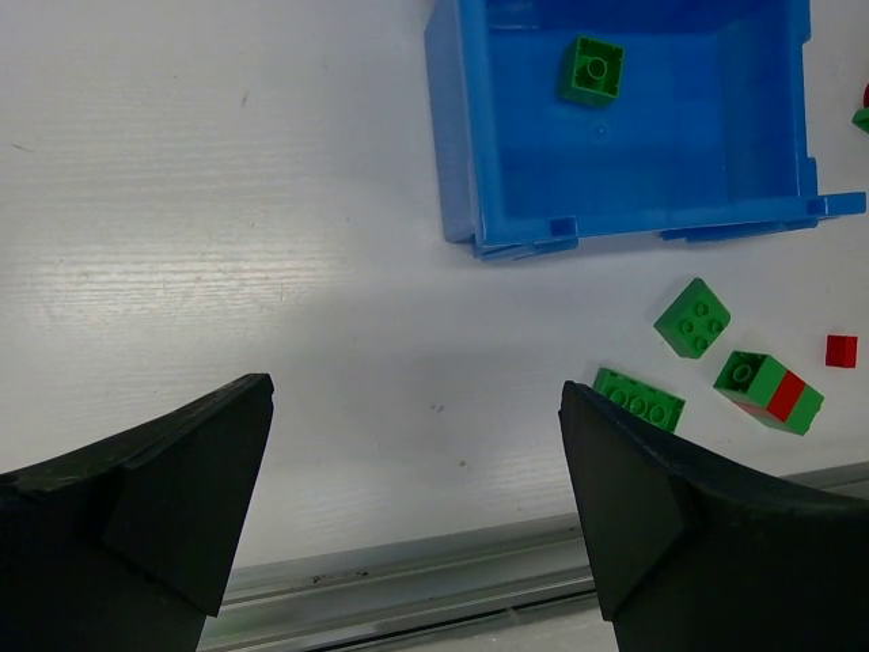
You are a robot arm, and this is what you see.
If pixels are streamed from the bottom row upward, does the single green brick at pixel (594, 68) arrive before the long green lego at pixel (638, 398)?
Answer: no
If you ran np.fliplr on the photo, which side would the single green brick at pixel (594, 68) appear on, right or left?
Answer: left
